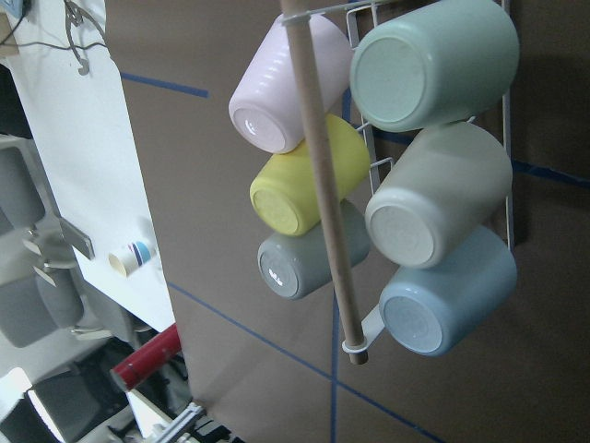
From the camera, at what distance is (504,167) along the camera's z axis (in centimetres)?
28.0

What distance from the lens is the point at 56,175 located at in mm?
1250

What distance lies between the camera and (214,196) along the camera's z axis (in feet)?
2.099

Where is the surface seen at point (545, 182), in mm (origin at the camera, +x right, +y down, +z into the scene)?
(205, -34, 352)

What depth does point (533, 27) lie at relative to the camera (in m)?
0.312

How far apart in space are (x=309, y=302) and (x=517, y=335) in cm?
27.3

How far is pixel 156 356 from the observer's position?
98.8 cm

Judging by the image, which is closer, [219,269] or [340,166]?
[340,166]

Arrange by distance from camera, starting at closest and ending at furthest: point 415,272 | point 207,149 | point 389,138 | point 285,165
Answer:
point 415,272, point 285,165, point 389,138, point 207,149

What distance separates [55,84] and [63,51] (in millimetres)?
114

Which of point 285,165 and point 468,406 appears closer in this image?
point 285,165

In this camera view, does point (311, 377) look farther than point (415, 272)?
Yes

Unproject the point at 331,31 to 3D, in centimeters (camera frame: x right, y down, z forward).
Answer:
(2.6, -13.7, 30.6)

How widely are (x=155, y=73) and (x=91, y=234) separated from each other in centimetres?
83.3

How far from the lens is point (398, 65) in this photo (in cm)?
22.1

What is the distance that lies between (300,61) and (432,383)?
0.445 meters

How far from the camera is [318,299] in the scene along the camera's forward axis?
598 millimetres

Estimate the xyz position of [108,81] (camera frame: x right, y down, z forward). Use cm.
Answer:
(-37.6, -28.6, 86.2)

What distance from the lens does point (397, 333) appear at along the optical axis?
0.989 ft

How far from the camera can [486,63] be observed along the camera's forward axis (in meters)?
0.235

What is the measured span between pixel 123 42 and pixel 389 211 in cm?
52.9

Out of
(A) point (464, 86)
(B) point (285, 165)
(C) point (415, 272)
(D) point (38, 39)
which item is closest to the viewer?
(A) point (464, 86)

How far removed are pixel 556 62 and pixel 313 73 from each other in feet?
0.643
